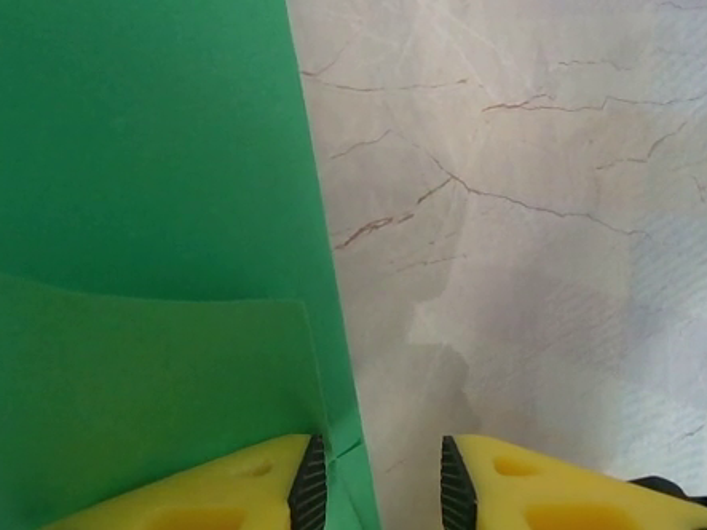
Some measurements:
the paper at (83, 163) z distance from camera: 7.1 centimetres
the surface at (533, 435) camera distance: 16.0 centimetres
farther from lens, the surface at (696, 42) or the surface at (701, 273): the surface at (701, 273)
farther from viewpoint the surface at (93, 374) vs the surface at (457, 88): the surface at (457, 88)
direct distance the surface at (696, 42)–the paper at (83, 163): 18.5 centimetres
